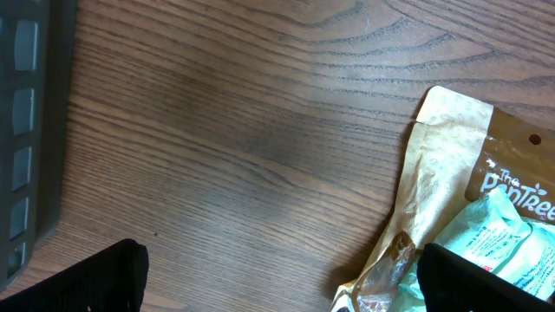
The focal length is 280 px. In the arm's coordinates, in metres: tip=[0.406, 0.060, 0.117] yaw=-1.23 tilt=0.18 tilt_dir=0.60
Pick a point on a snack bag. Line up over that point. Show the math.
Snack bag: pixel (479, 151)
Spot straight below the gripper: (284, 156)
Gap right in the image ~ 0.131 m
Gap up in the image ~ 0.012 m
Image right, in the arm's axes = (cos(yaw), sin(yaw)) = (cos(-1.23), sin(-1.23)) = (0.334, -0.942)
Image up, in the arm's axes = (-sin(yaw), cos(yaw)) = (0.942, 0.334)
Move = gap right * image right + gap up * image up = 0.131 * (0.334, -0.942) + 0.012 * (0.942, 0.334) = (0.055, -0.119) m
Goal = tip + move = (0.406, 0.060) + (0.055, -0.119) = (0.461, -0.059) m
Distance to move = sqrt(0.055**2 + (-0.119)**2) = 0.131 m
Lined up to begin with (within 0.02 m)? 0.131 >= 0.02, so no
